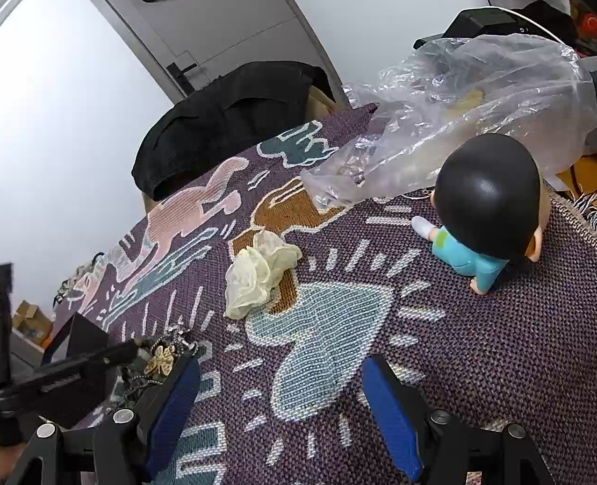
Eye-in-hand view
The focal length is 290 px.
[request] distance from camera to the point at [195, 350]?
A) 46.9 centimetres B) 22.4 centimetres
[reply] B
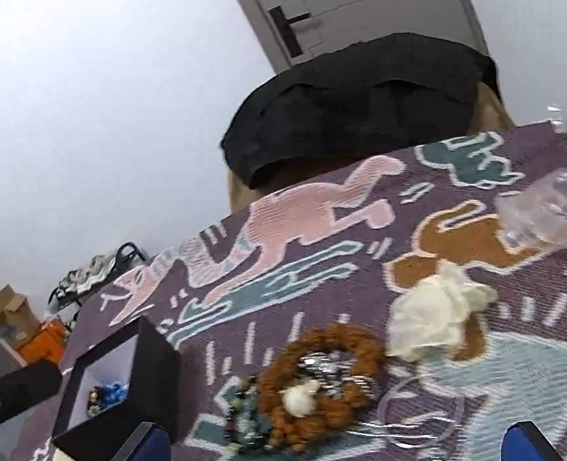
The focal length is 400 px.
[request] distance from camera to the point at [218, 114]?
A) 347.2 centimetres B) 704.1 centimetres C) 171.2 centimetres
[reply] C
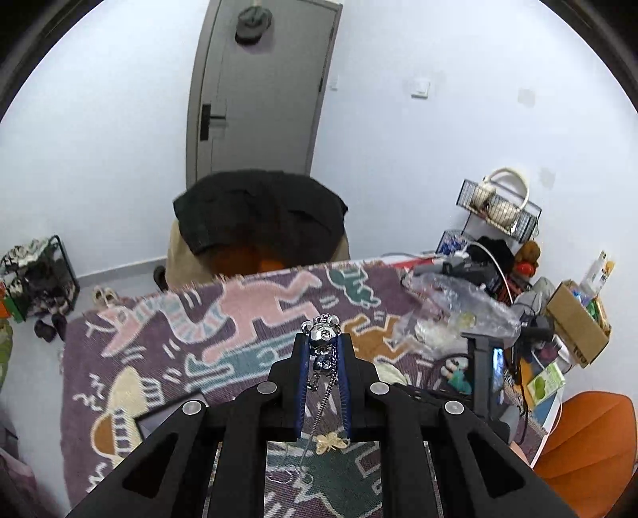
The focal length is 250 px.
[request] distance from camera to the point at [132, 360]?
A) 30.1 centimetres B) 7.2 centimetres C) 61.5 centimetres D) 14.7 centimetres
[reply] A
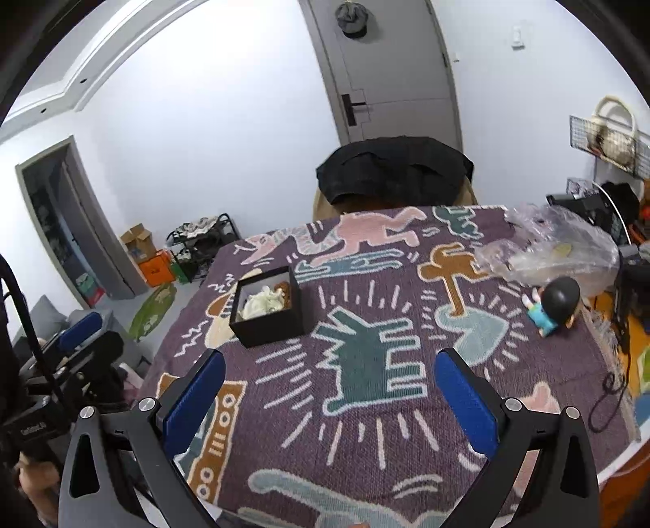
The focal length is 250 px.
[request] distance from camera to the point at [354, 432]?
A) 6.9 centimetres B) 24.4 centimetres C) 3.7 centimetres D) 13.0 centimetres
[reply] B
